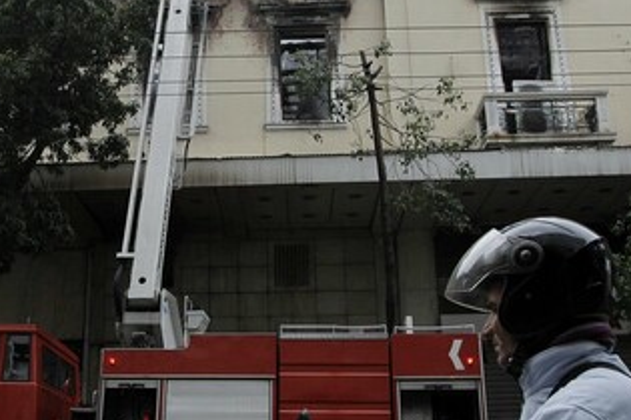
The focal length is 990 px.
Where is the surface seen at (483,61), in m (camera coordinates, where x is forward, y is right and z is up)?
(17.50, 2.90, 2.60)

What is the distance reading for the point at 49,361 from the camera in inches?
449

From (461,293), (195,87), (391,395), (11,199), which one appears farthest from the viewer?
(195,87)

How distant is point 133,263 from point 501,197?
7.05 meters

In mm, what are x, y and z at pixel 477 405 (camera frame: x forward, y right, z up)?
(10673, 1667, -2019)

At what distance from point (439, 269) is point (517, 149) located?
262cm

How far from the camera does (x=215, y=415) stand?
34.4 feet

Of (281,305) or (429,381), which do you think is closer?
(429,381)

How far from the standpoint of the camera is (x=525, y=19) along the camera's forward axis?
17926 mm

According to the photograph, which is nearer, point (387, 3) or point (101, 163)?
point (101, 163)

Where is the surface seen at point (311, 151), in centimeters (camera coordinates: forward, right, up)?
(1699, -7, 101)

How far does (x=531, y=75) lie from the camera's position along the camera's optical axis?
17.8m

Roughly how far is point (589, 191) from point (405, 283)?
328 centimetres

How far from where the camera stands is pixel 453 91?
678 inches

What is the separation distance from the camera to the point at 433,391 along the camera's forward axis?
10683mm

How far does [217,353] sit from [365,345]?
62.2 inches

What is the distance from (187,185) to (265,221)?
6.64 feet

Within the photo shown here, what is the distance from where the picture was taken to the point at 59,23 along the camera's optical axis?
13.0m

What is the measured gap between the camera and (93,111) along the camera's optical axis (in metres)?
13.8

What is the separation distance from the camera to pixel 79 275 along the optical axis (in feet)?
56.3

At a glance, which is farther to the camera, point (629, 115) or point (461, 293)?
point (629, 115)

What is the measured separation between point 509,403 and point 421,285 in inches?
90.8

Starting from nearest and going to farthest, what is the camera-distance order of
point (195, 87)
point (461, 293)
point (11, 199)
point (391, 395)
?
point (461, 293)
point (391, 395)
point (11, 199)
point (195, 87)
